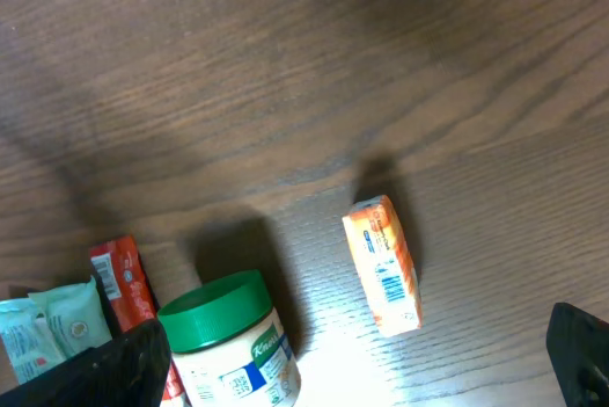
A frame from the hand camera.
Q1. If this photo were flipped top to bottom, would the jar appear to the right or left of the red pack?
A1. right

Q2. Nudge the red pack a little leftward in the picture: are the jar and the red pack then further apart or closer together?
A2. further apart

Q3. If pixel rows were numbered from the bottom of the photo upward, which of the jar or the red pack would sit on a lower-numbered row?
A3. the jar

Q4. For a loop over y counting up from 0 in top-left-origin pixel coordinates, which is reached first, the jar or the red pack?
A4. the red pack

